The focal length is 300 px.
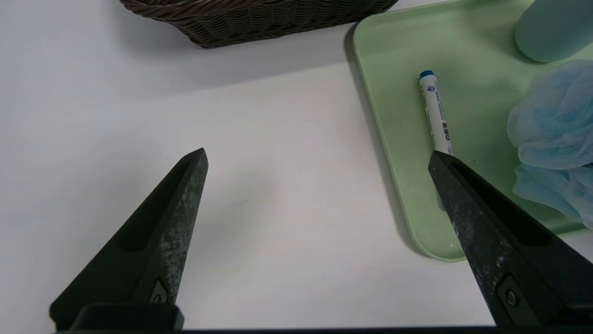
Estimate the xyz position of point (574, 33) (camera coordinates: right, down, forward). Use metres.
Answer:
(0.258, -0.126, 0.275)

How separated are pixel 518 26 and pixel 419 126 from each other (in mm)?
160

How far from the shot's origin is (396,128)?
306mm

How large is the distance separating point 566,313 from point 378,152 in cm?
24.6

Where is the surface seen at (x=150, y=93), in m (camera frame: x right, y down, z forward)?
(-0.158, -0.082, 0.323)

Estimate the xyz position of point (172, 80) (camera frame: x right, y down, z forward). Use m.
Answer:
(-0.136, -0.097, 0.327)

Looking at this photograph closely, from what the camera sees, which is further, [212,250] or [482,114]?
[482,114]

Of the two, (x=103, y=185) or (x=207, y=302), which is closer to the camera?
(x=207, y=302)

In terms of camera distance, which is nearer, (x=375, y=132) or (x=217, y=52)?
(x=375, y=132)

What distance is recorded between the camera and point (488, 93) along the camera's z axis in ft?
1.035

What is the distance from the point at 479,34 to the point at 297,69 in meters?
0.212

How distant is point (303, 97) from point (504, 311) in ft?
0.886

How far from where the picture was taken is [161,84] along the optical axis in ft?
1.070

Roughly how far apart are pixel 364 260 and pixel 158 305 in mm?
241

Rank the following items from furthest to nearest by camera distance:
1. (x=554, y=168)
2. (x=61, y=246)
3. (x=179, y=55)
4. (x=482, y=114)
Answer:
1. (x=179, y=55)
2. (x=482, y=114)
3. (x=61, y=246)
4. (x=554, y=168)

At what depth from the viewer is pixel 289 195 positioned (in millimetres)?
292

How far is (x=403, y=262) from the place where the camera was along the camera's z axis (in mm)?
274

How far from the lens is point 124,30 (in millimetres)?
346

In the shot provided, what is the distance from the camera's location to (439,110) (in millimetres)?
294

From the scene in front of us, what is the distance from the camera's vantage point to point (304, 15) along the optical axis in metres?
0.299

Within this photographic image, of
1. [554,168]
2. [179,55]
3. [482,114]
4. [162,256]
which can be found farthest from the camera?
[179,55]

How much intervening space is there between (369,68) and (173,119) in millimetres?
217

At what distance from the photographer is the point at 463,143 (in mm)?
301
